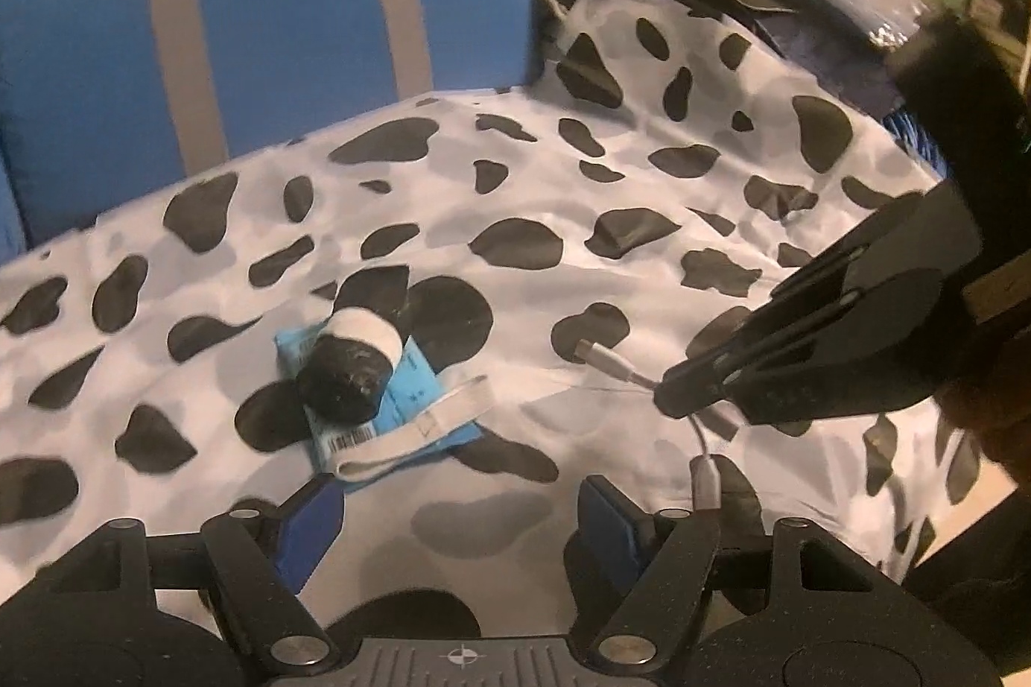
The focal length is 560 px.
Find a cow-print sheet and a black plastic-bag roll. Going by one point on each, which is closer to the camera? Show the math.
Cow-print sheet: at (615, 220), depth ≈ 41.5 cm
Black plastic-bag roll: at (351, 363), depth ≈ 25.7 cm
Compare the depths: 25.7 < 41.5
Answer: black plastic-bag roll
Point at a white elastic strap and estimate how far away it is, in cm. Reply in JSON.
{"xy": [418, 432], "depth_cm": 26.7}
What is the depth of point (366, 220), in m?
0.431
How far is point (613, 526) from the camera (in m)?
0.113
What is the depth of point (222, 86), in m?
0.424
